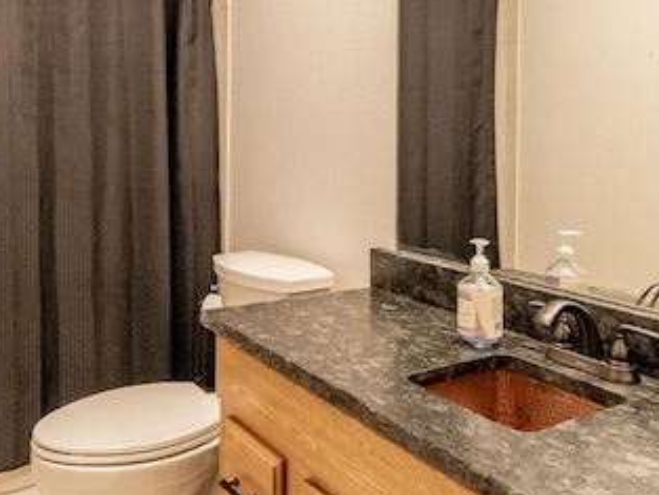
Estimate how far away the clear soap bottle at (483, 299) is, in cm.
120.3
